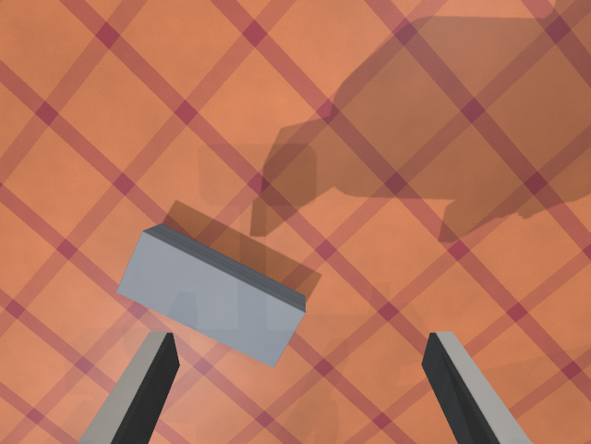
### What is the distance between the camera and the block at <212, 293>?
It's about 16.3 centimeters away.

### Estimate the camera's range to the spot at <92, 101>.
Close to 16.8 centimeters.

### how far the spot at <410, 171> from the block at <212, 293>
It comes to 13.3 centimeters.

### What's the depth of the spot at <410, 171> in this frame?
Roughly 17.1 centimeters from the viewpoint.

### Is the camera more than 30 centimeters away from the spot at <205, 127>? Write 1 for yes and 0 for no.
0

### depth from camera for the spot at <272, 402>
The spot at <272, 402> sits about 20.1 centimeters away.

